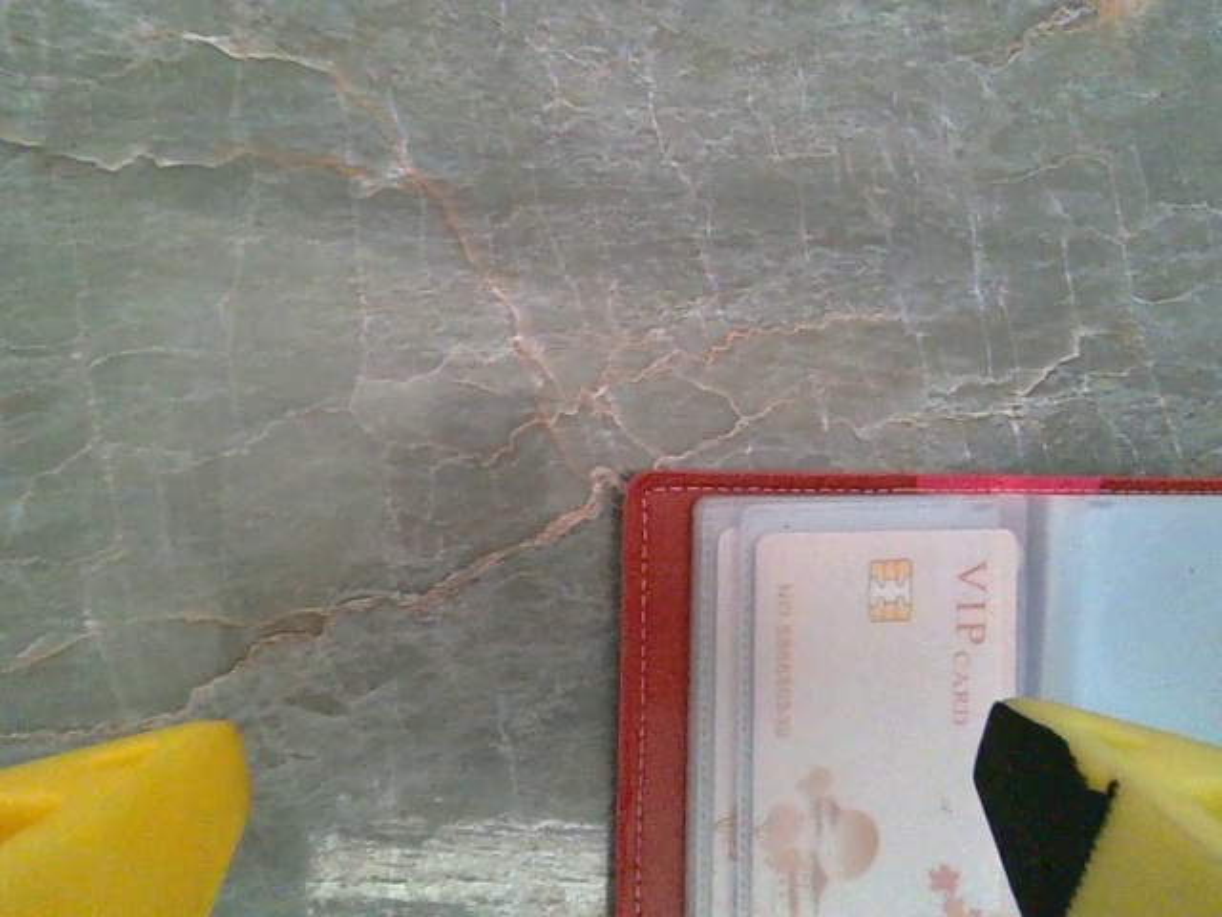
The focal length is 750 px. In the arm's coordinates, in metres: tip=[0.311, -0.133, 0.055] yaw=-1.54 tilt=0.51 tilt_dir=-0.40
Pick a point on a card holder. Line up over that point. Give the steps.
Card holder: pixel (1117, 587)
Where the gripper would land: (558, 652)
Offset right in the picture ≈ 0.116 m
Offset up in the picture ≈ 0.006 m
Picture right, in the arm's axes = (cos(yaw), sin(yaw)) = (cos(-1.54), sin(-1.54)) = (0.031, -1.000)
Picture up, in the arm's axes = (-sin(yaw), cos(yaw)) = (1.000, 0.031)
Move = offset right × picture right + offset up × picture up = 0.116 × (0.031, -1.000) + 0.006 × (1.000, 0.031) = (0.010, -0.116) m
Target = tip + move = (0.311, -0.133) + (0.010, -0.116) = (0.321, -0.249) m
Length of the move = √(0.010² + (-0.116)²) = 0.116 m
Already lined up (within 0.02 m)? 0.116 ≥ 0.02, so no
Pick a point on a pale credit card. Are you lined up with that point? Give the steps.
Pale credit card: pixel (884, 629)
Where the gripper would land: (558, 652)
Offset right in the picture ≈ 0.065 m
Offset up in the picture ≈ 0.000 m
Picture right, in the arm's axes = (cos(yaw), sin(yaw)) = (cos(-1.54), sin(-1.54)) = (0.031, -1.000)
Picture up, in the arm's axes = (-sin(yaw), cos(yaw)) = (1.000, 0.031)
Move = offset right × picture right + offset up × picture up = 0.065 × (0.031, -1.000) + 0.000 × (1.000, 0.031) = (0.002, -0.065) m
Target = tip + move = (0.311, -0.133) + (0.002, -0.065) = (0.313, -0.198) m
Length of the move = √(0.002² + (-0.065)²) = 0.065 m
Lined up (within 0.02 m)? 0.065 ≥ 0.02, so no
